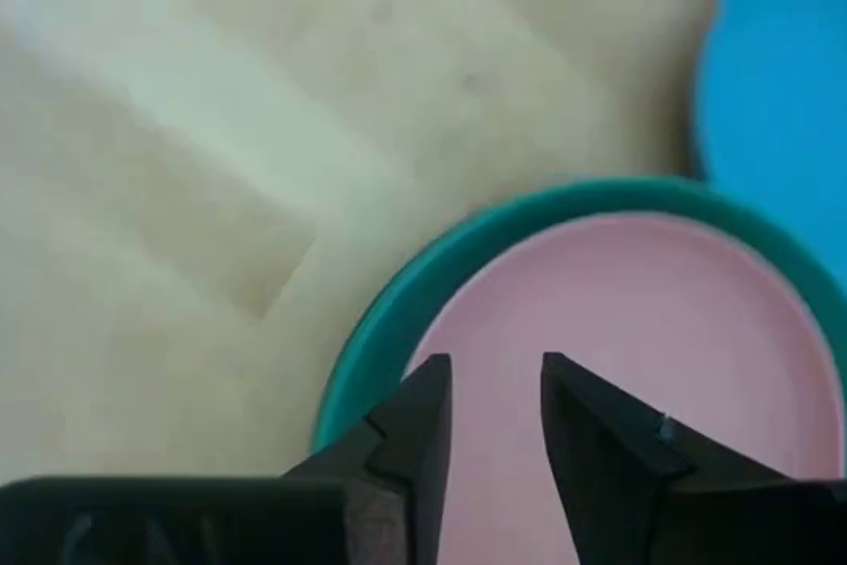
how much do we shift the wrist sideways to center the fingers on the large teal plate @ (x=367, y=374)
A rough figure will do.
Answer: Roughly 4 cm to the left.
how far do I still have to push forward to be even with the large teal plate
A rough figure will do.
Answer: 7 cm ahead.
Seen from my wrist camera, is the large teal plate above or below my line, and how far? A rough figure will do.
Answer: It's 4 cm down.
